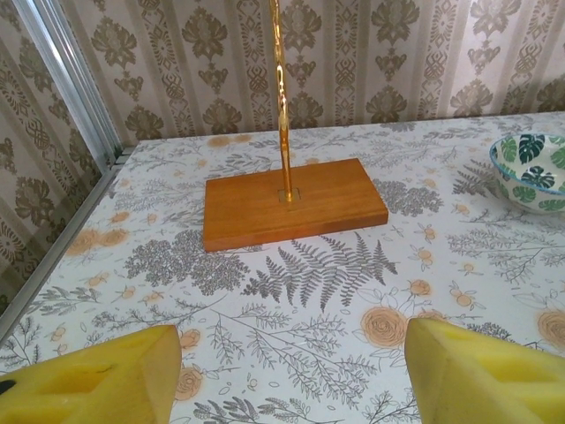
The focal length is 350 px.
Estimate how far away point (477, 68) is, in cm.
54.1
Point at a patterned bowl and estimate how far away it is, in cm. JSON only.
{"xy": [528, 161], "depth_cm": 42.4}
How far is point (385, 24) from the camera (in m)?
0.504
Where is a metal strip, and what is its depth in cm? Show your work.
Location: (44, 18)
Edges: (58, 87), (88, 71)
Apparent size = sqrt((88 - 58)^2 + (87 - 71)^2) = 34 px
Real size ≈ 5.1 cm
Depth = focal length * real size / apparent size = 350 * 5.1 / 34 = 52.5 cm
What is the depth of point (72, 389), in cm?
7.1
